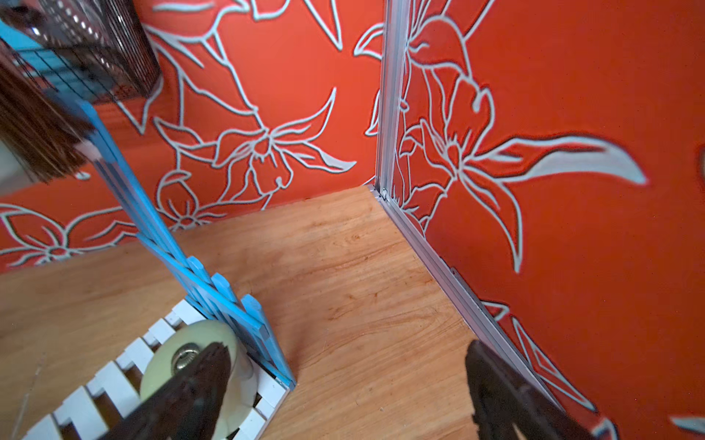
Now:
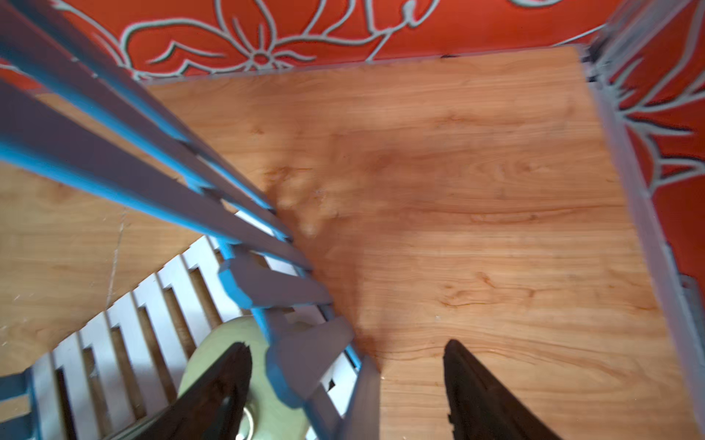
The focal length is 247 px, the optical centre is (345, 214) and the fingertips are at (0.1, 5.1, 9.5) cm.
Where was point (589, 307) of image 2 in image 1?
[404, 290]
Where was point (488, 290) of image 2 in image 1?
[352, 302]
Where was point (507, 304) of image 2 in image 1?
[364, 305]
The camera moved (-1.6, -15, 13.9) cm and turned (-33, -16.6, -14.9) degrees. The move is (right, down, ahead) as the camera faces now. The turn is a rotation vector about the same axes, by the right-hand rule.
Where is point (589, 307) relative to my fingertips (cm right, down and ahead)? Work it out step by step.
Match in image 1: (404, 290)
Lens distortion: small
Corrected for the turn = (404, 290) rotated by (33, 16.6, 14.9) degrees = (481, 169)
Parallax in y = 169 − 307 = -138 px
Pixels from centre = 169 − 214 = -45 px
Depth = (focal length × move down − pixels from centre × move ahead) / parallax = (247 × (-15) − (-45) × 13.9) / (-138) = (-3705 − (-625.5)) / (-138) = -3079.5 / (-138) = 22.3 cm
Right of the camera ≈ 22.2 cm
Down from the camera ≈ 7.8 cm
Offset = (right, down, depth) − fingertips = (22.2, 7.8, 22.3) − (0.1, 5.1, 9.5) = (22.1, 2.7, 12.8) cm
Would closing now pinch that exact spot? no
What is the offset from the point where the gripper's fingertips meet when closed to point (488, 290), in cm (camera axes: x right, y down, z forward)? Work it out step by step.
Match in image 1: (352, 302)
Lens distortion: small
Corrected for the turn = (352, 302) rotated by (33, 16.6, 14.9) degrees = (421, 165)
Parallax in y = 165 − 290 = -125 px
Pixels from centre = 165 − 214 = -49 px
Depth = (focal length × move down − pixels from centre × move ahead) / parallax = (247 × (-15) − (-49) × 13.9) / (-125) = (-3705 − (-681.1)) / (-125) = -3023.9 / (-125) = 24.2 cm
Right of the camera ≈ 14.1 cm
Down from the camera ≈ 7.0 cm
Offset = (right, down, depth) − fingertips = (14.1, 7.0, 24.2) − (0.1, 5.1, 9.5) = (14.0, 1.9, 14.7) cm
Would closing now pinch that exact spot? no
